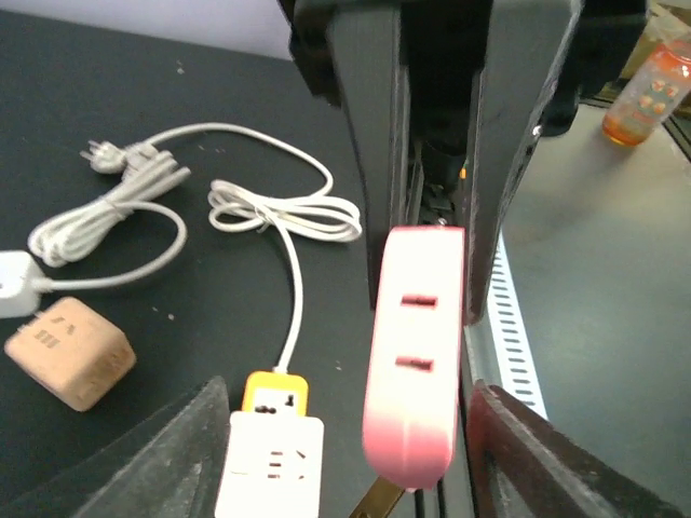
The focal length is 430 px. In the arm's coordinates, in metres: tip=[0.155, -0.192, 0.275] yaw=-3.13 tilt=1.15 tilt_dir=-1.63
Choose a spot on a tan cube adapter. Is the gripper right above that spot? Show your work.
Tan cube adapter: at (69, 352)
Where the gripper would land: (349, 408)
Error right in the image ≈ -0.173 m
Error up in the image ≈ 0.105 m
Image right, in the arm's axes = (cos(yaw), sin(yaw)) = (cos(-3.13), sin(-3.13)) = (-1.000, -0.012)
Image up, in the arm's axes = (-sin(yaw), cos(yaw)) = (0.012, -1.000)
Move = error right * image right + error up * image up = -0.173 * (-1.000, -0.012) + 0.105 * (0.012, -1.000) = (0.174, -0.103) m
Goal = tip + move = (0.155, -0.192) + (0.174, -0.103) = (0.329, -0.295) m
Length of the move = sqrt(0.174^2 + (-0.103)^2) = 0.202 m
Lined up (within 0.02 m)? 0.202 >= 0.02, so no
